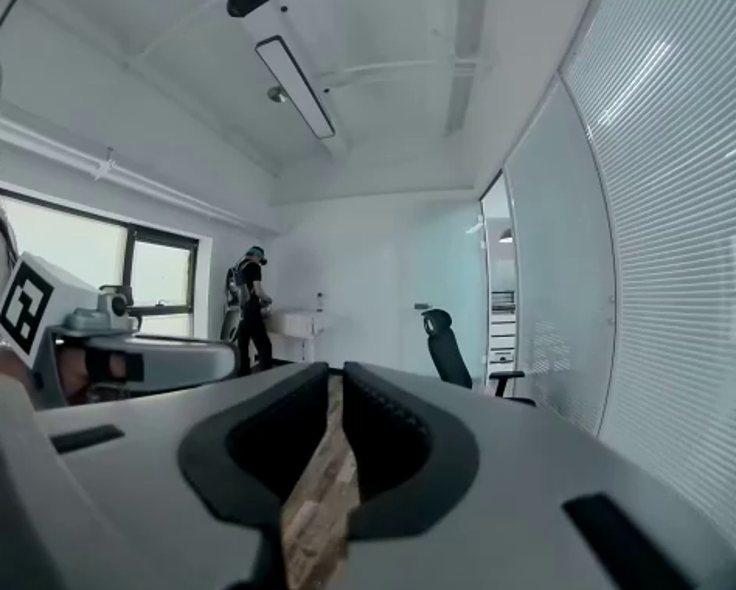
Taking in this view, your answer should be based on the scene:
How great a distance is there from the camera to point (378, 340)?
3052 mm

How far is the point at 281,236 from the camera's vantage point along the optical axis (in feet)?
10.628

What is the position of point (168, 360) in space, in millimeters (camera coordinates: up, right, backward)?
(-47, -123, -120)

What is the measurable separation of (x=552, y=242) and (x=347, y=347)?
2527 millimetres

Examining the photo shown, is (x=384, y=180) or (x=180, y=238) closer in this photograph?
(x=180, y=238)

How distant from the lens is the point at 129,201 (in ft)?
4.464

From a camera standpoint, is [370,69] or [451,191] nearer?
[370,69]

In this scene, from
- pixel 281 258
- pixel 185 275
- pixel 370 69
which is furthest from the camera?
pixel 281 258

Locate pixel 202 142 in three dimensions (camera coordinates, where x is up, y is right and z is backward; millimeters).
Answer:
(1649, -1839, -1887)

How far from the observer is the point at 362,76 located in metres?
1.784

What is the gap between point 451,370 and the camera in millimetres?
1462

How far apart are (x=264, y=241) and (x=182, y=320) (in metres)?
1.619

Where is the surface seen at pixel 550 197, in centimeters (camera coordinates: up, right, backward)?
(57.5, 120.7, -126.3)

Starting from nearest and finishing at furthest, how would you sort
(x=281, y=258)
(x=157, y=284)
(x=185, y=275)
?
1. (x=157, y=284)
2. (x=185, y=275)
3. (x=281, y=258)

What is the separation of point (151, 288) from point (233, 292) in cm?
92.7

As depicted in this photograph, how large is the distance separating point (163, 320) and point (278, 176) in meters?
2.655

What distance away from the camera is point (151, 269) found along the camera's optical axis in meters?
1.916

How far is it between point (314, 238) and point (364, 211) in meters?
0.788

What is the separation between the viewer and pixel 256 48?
0.943m

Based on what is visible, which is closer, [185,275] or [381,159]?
[185,275]

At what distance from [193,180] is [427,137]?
3112 millimetres

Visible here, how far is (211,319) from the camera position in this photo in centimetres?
253.7

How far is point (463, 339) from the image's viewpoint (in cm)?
287.2
